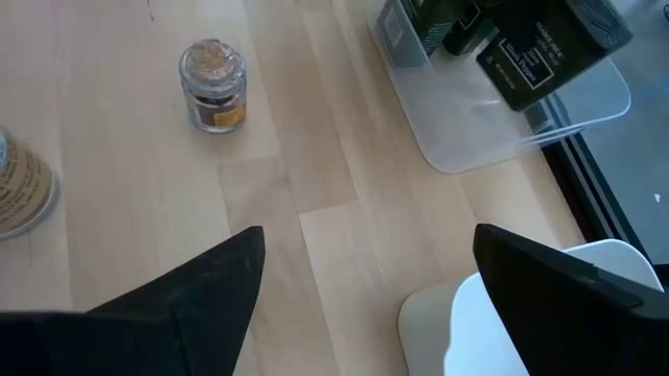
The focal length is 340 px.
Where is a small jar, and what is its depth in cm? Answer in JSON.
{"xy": [212, 67], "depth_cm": 19.9}
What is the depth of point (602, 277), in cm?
6.9
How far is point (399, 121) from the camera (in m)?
0.292
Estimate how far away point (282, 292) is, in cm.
22.3
